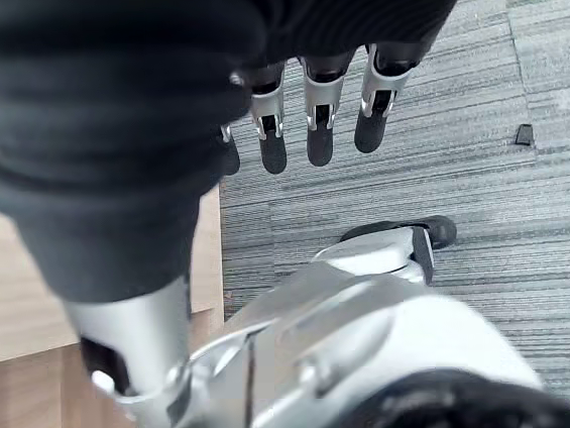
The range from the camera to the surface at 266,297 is 0.179 m.
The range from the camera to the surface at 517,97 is 0.543 m.
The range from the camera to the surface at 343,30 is 0.074 m.
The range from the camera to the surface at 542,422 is 0.081 m.
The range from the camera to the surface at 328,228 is 0.592 m.
